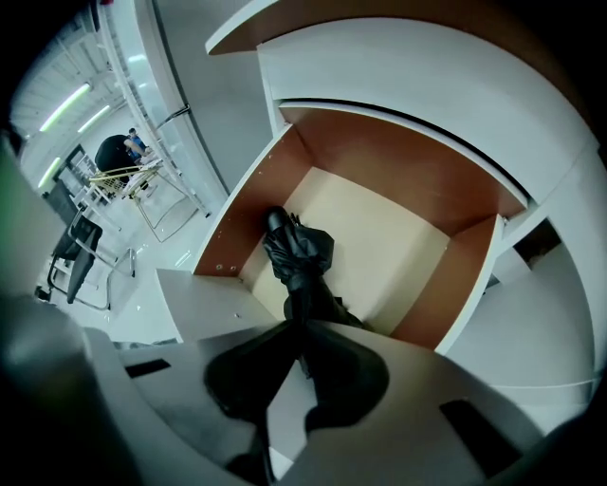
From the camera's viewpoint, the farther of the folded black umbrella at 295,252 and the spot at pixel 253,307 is the spot at pixel 253,307.
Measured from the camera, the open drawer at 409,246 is 180 mm away.
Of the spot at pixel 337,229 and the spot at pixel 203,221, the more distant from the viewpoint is the spot at pixel 203,221.
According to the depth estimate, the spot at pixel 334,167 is 221 mm from the camera.
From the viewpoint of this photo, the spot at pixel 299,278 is 168 mm away.
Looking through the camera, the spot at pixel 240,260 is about 254 mm away.
